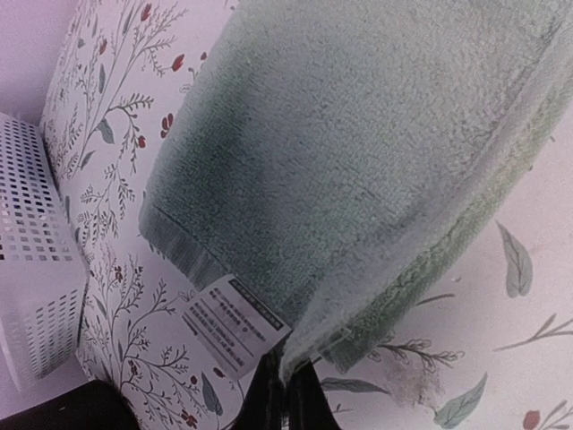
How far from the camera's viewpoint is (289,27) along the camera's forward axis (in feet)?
0.38

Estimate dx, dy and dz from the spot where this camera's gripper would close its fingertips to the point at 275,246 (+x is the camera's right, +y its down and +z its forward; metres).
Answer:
(-0.004, -0.037, 0.034)

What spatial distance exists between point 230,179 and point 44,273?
0.20 m

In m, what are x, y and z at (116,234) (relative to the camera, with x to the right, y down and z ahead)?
(-0.128, 0.018, 0.210)

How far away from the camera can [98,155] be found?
0.22 m

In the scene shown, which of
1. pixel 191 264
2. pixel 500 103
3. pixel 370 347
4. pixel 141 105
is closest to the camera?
pixel 500 103

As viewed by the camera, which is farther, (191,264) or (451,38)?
(191,264)

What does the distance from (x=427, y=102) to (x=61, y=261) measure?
0.29 meters

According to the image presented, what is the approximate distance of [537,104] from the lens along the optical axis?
0.07 m

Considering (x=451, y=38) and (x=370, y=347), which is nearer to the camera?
(x=451, y=38)

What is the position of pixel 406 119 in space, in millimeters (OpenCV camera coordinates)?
(42, -31, 95)

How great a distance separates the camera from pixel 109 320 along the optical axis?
239mm

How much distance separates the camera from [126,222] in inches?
7.82

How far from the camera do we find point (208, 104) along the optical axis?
5.62 inches

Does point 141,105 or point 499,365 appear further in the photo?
point 141,105

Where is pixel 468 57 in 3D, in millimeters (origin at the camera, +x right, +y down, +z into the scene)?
(62, -51, 81)

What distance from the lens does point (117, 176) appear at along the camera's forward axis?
202mm

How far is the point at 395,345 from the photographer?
10.4 centimetres

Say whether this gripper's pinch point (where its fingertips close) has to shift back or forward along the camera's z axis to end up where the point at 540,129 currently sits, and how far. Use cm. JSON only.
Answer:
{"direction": "back", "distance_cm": 2.3}

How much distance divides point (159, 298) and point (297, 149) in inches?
5.37

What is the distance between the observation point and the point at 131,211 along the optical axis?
19.4cm

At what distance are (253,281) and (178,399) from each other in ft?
0.45

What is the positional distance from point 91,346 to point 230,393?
238 millimetres

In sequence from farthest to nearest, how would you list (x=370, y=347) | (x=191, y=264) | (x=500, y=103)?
1. (x=191, y=264)
2. (x=370, y=347)
3. (x=500, y=103)

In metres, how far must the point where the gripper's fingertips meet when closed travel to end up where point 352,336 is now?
0.03

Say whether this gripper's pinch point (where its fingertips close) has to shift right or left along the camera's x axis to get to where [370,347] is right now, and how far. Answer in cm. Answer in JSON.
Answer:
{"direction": "right", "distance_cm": 3.4}

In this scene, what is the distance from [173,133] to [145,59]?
7.1cm
